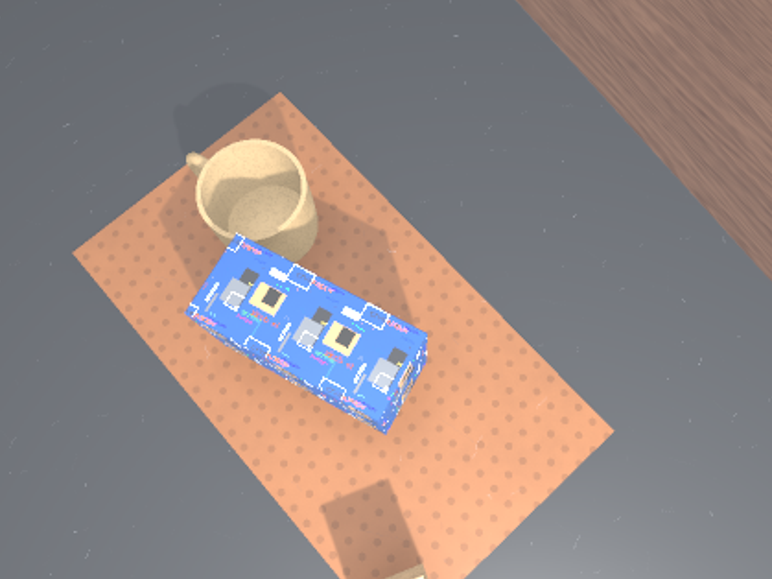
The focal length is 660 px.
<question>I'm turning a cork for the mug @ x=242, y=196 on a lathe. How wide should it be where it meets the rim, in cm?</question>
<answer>8</answer>
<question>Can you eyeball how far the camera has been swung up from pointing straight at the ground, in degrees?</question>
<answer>18</answer>
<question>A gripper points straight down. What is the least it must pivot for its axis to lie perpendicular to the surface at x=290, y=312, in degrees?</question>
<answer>0</answer>
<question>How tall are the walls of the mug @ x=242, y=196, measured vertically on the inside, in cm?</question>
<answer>7</answer>
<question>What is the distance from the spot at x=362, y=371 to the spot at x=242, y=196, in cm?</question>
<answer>24</answer>
